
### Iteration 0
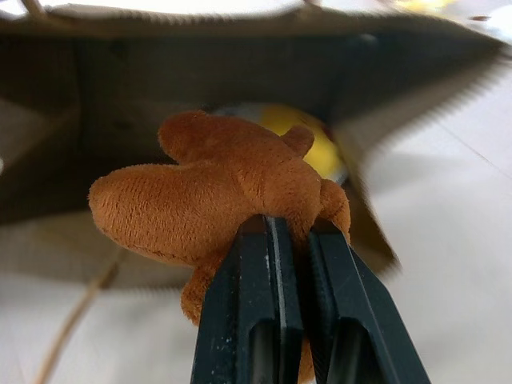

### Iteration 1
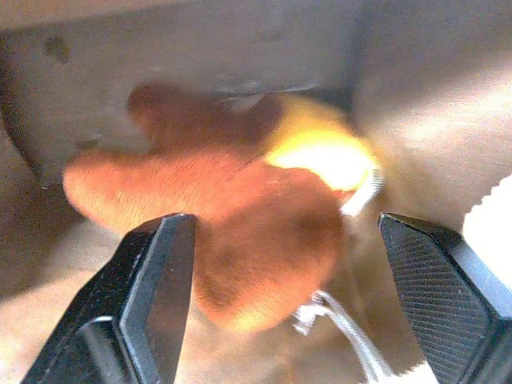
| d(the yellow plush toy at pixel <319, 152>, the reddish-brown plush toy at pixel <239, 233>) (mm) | 66 |
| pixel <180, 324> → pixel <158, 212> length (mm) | 42 |
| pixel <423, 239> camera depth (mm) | 80 |
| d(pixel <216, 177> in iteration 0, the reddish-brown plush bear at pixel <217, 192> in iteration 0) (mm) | 6 |
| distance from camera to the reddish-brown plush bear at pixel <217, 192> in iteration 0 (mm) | 98 |
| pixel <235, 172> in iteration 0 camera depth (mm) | 102 |
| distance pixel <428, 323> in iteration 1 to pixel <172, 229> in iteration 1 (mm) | 69 |
